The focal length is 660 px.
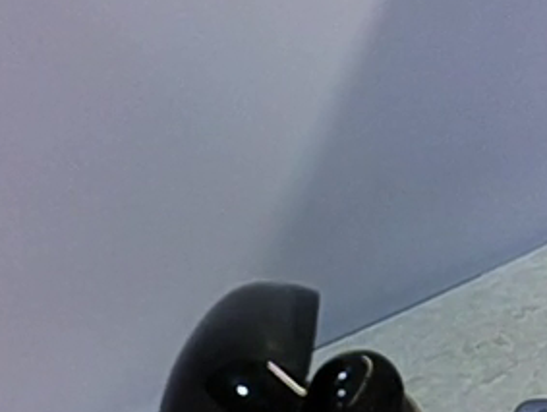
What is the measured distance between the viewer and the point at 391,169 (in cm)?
75.5

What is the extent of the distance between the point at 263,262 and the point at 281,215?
52 mm

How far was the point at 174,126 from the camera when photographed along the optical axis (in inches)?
24.56

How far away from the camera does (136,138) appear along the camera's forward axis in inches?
23.90

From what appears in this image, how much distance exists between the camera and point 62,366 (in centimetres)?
59.9

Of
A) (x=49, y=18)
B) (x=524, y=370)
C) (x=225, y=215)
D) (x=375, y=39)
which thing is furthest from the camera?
(x=375, y=39)

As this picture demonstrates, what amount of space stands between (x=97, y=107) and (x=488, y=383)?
44.6 cm

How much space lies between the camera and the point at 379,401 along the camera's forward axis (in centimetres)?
8.6

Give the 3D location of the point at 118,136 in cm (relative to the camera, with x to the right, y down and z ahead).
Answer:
(-14.4, -6.5, 59.9)

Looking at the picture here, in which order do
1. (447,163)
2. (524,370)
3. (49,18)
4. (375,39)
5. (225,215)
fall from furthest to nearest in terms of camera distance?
(447,163)
(375,39)
(225,215)
(524,370)
(49,18)

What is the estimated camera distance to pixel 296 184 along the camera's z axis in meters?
0.70

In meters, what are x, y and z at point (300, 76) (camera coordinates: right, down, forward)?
(0.027, -0.136, 0.681)

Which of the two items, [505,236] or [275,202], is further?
[505,236]

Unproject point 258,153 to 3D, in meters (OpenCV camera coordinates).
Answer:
(-0.016, -0.053, 0.670)

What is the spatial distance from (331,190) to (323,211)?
0.082ft

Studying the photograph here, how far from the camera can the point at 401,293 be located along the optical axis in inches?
31.14

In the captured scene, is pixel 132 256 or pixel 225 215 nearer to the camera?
pixel 132 256

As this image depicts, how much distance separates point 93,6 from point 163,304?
293mm

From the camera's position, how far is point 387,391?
0.09m

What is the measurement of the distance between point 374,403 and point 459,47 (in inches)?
30.09

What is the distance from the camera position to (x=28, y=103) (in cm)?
55.3

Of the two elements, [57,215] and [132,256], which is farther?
[132,256]

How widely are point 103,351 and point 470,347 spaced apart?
37.5 centimetres
